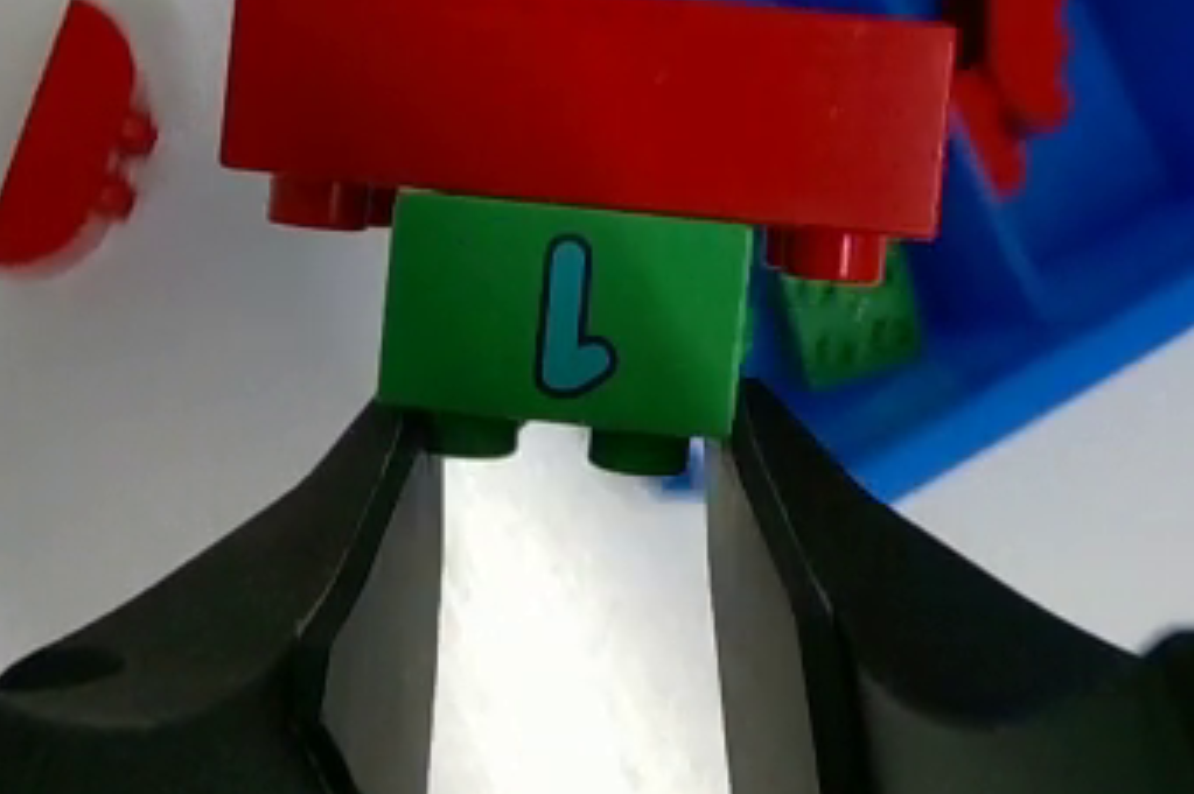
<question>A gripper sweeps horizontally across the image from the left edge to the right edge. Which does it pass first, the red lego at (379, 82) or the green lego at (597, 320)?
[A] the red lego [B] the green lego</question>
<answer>[A] the red lego</answer>
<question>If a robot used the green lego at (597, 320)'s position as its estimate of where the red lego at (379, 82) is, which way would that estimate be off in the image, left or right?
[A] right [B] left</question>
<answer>[A] right</answer>
